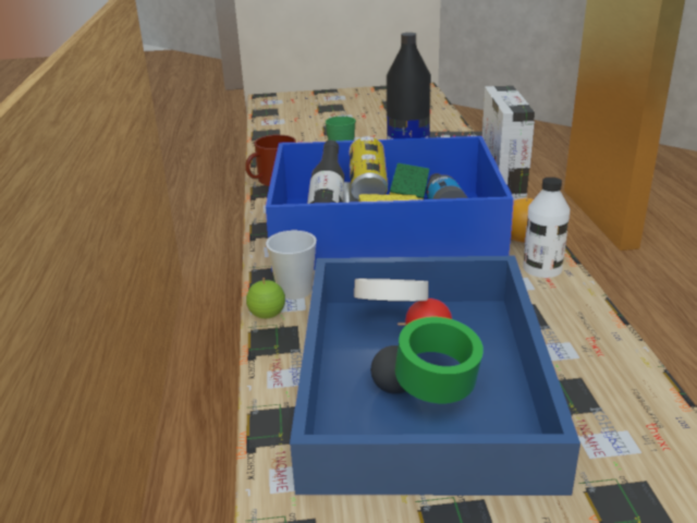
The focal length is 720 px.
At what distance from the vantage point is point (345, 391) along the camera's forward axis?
0.939 m

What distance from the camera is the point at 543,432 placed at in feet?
2.789

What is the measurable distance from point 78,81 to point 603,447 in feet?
3.635

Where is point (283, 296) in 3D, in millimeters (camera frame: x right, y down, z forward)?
(-97, 53, 1086)

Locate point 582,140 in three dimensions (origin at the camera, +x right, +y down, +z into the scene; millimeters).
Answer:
(890, -463, 2758)

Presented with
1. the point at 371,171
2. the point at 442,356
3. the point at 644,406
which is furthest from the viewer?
the point at 371,171

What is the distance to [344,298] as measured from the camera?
112.2cm

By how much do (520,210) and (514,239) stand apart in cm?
5.4

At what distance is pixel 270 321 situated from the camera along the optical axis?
3.583ft

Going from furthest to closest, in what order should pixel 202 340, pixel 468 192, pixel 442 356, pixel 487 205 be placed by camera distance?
pixel 202 340 > pixel 468 192 > pixel 487 205 > pixel 442 356

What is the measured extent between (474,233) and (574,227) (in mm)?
1636

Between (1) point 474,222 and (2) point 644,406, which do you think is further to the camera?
(1) point 474,222

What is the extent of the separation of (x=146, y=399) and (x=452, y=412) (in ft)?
3.397

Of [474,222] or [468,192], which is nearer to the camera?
[474,222]

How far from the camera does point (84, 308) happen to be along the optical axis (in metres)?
1.273

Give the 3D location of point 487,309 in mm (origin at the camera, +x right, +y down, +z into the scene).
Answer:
(210, 73, 1095)

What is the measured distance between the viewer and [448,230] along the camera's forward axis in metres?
1.190

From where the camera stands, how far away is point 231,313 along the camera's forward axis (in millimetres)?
2264

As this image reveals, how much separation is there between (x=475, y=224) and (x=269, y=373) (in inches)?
16.94

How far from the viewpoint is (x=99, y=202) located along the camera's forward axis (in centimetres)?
144.0

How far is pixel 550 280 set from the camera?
1.169 meters

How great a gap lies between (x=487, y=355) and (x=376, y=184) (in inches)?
16.36
